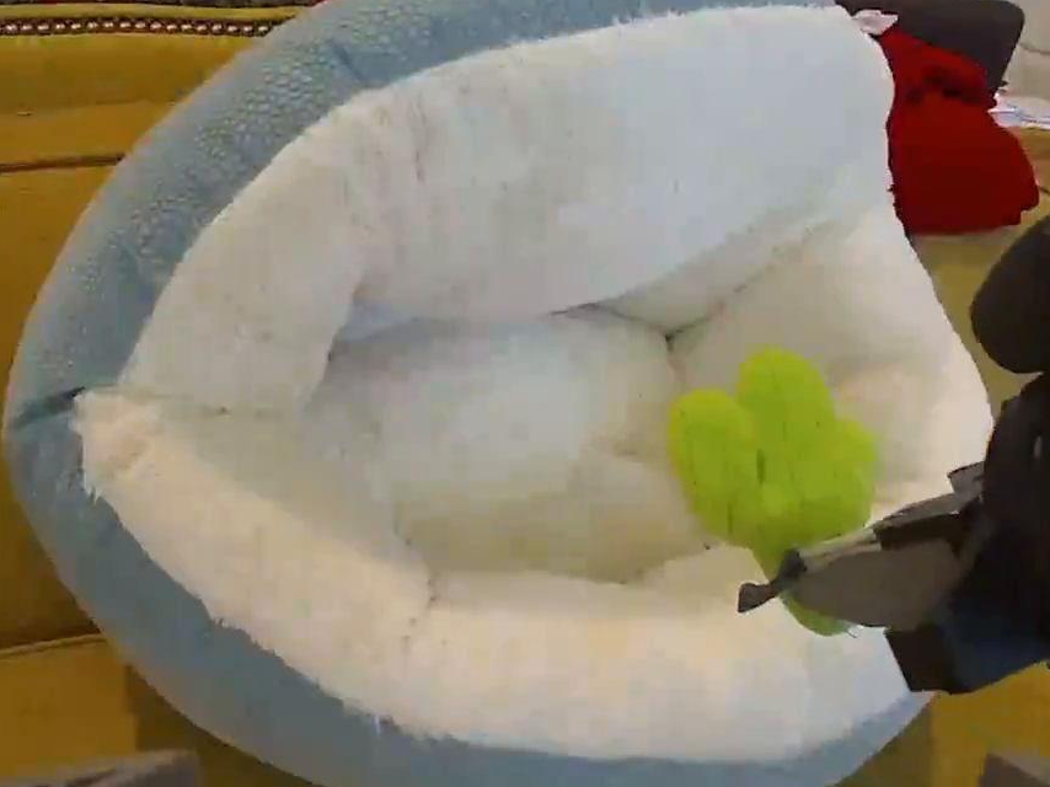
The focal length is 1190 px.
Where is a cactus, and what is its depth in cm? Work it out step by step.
Pixel: (778, 455)
Edges: (691, 509), (848, 415)
Apparent size = sqrt((848 - 691)^2 + (509 - 415)^2) = 183 px
Actual size: about 6.4 cm
Distance = focal length * actual size / apparent size = 1190 * 6.4 / 183 = 41.6 cm
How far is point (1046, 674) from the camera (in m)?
0.67
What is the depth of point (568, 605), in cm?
43.6
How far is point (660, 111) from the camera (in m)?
0.47
